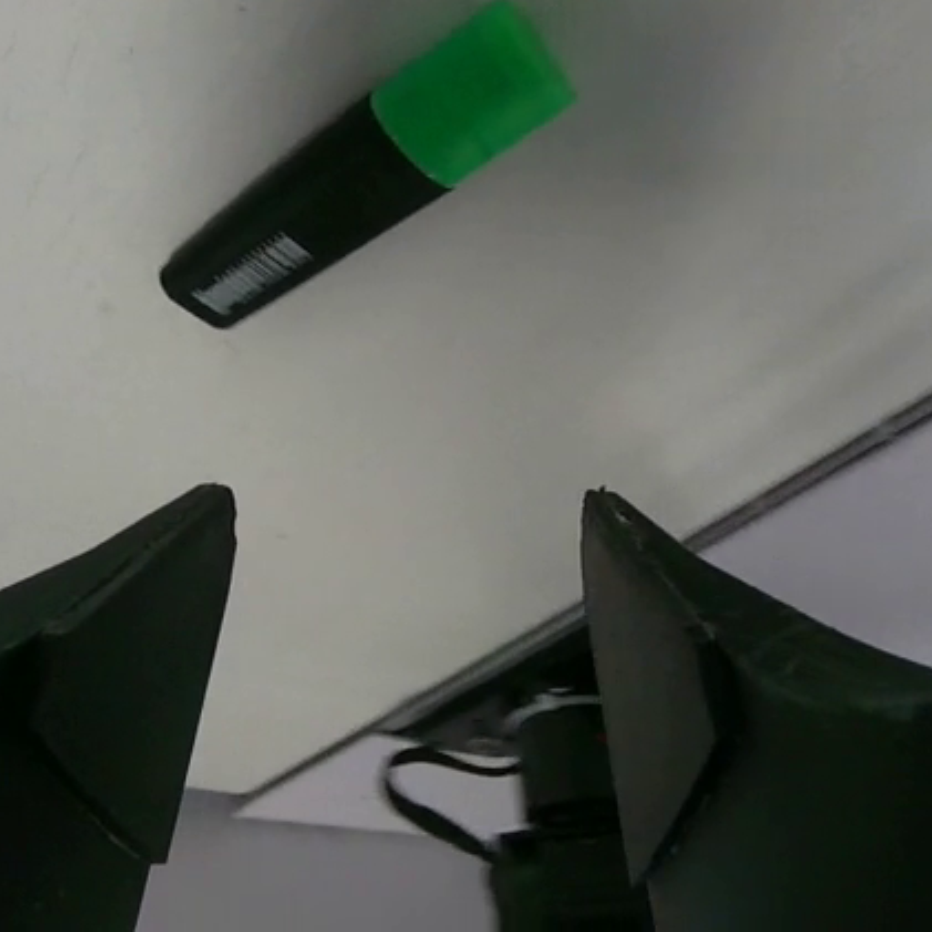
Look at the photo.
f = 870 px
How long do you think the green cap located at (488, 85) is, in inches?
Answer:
1.3 inches.
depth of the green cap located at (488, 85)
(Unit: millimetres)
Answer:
166 millimetres.
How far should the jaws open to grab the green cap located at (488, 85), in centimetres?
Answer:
2.4 centimetres.
